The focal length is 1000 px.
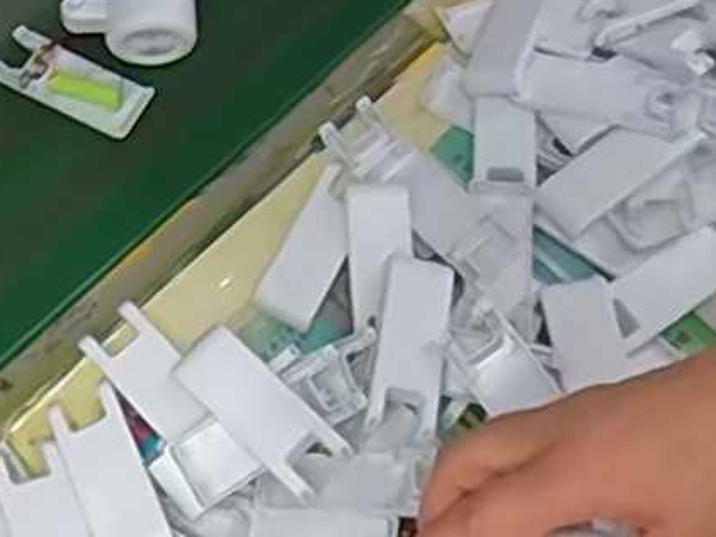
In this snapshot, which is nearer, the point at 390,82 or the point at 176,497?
the point at 176,497

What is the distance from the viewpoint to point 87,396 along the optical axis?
57.1 centimetres

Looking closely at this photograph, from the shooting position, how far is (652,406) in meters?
0.319

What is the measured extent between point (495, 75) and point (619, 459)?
36.0 centimetres

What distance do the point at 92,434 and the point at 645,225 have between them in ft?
1.105

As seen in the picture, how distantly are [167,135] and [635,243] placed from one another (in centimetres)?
37.1

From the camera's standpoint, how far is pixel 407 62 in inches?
25.67

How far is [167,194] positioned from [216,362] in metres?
0.273

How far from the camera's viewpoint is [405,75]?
2.097ft

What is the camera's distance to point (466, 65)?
0.646m

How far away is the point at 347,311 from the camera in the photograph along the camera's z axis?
0.601 metres

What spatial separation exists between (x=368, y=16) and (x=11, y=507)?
410 millimetres

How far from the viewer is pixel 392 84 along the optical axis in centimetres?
64.8

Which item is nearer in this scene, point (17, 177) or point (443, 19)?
point (443, 19)

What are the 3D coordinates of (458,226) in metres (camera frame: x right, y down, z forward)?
(0.060, -0.025, 0.603)

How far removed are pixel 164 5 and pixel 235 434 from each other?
0.275 metres

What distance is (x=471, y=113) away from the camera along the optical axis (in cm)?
63.1

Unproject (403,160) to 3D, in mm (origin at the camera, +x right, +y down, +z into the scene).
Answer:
(28, -66, 611)

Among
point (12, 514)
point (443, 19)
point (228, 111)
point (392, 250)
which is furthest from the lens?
point (228, 111)

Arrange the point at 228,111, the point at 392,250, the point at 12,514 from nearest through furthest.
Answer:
1. the point at 12,514
2. the point at 392,250
3. the point at 228,111

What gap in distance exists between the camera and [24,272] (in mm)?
787

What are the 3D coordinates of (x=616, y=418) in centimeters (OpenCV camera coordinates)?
(8.1, 4.7, 32.2)

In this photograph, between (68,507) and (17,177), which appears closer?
(68,507)
